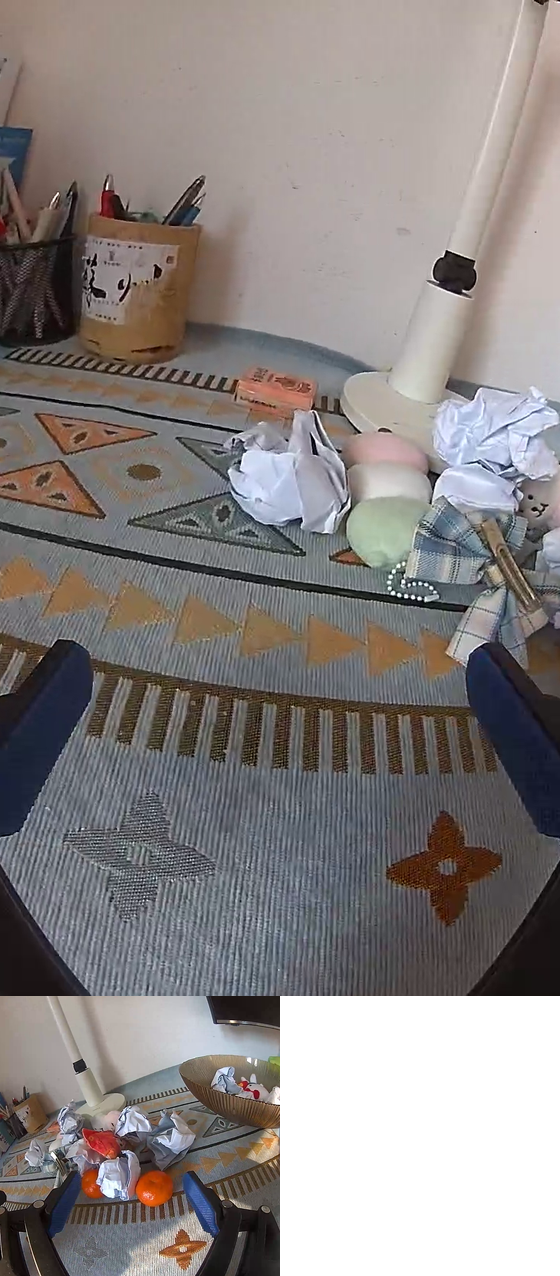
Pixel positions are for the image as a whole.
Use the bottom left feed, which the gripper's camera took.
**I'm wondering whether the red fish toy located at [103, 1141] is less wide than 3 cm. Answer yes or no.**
No.

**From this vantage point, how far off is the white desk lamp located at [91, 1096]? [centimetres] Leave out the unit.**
38.4

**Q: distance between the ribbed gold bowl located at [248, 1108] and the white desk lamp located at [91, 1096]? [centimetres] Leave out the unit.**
35.7

